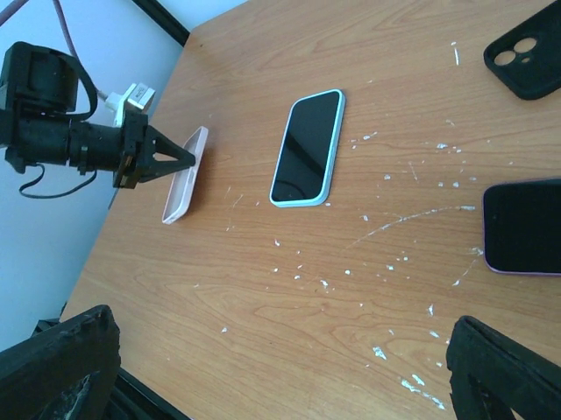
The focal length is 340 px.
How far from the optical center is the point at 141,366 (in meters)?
0.44

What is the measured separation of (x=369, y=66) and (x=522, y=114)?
18.7 cm

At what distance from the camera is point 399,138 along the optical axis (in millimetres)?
349

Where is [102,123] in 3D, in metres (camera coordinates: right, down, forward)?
(-0.390, -0.186, 0.749)

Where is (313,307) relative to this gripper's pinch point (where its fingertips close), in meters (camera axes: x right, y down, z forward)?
(0.031, 0.063, 0.234)

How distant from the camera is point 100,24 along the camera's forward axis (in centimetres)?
73.3

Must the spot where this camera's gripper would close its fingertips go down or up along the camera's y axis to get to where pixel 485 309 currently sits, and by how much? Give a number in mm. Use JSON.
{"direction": "down", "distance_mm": 41}

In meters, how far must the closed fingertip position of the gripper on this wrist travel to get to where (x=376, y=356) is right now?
0.22

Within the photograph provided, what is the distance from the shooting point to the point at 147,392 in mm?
418

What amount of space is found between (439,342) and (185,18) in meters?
0.87

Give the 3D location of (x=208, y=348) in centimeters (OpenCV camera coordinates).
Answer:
(-8.2, 16.0, 38.8)

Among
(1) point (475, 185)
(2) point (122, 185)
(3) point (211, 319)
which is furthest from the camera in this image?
(2) point (122, 185)

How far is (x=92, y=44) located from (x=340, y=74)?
583mm

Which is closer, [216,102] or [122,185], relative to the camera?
[122,185]

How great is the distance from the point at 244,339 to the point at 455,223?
0.24m

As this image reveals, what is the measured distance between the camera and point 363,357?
0.931 ft

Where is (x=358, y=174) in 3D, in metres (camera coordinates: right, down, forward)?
(0.082, -0.036, 0.362)

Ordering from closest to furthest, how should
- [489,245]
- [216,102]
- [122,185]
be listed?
[489,245], [122,185], [216,102]

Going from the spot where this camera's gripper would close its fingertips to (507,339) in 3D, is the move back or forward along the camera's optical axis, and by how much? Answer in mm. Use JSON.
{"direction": "back", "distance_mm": 19}

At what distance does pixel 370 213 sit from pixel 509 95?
0.519ft

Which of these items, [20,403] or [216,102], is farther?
[216,102]

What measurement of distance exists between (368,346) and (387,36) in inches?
14.11

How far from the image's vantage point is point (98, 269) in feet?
2.03

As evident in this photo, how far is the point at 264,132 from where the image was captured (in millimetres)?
486

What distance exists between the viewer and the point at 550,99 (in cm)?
27.7

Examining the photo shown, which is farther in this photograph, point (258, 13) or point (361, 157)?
point (258, 13)

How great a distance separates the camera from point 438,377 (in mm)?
246
